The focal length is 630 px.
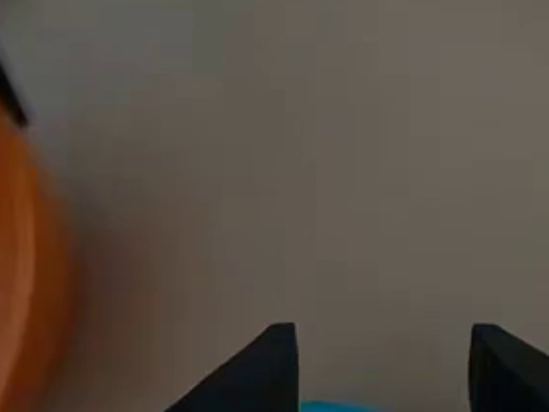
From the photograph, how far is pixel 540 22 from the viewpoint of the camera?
262 mm

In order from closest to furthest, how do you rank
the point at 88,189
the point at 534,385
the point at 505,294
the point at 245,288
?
1. the point at 534,385
2. the point at 505,294
3. the point at 245,288
4. the point at 88,189

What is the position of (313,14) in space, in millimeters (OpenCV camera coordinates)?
(20, -96, 322)

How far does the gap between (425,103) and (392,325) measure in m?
0.098

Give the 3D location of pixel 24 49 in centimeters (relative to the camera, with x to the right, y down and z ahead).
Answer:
(-16.3, -10.2, 43.1)

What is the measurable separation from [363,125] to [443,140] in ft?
0.128

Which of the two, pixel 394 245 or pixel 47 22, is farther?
pixel 47 22

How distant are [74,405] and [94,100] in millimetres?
174

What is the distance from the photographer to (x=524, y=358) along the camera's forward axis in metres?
0.087

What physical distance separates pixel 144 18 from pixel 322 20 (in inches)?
4.75

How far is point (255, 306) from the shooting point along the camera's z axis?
0.288 m

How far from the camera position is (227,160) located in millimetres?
321

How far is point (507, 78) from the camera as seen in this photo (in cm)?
26.2

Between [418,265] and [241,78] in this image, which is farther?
[241,78]

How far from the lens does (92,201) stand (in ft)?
1.178

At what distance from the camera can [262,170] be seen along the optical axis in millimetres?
309

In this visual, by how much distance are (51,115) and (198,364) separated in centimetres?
19.2

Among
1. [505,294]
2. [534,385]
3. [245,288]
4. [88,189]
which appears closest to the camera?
[534,385]

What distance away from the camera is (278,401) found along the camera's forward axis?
0.081 meters

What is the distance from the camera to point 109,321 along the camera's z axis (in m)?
0.327

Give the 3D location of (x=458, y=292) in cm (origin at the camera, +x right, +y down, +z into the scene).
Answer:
(7.4, 3.4, 24.5)

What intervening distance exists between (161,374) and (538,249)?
18.1 cm

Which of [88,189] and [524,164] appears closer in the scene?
[524,164]
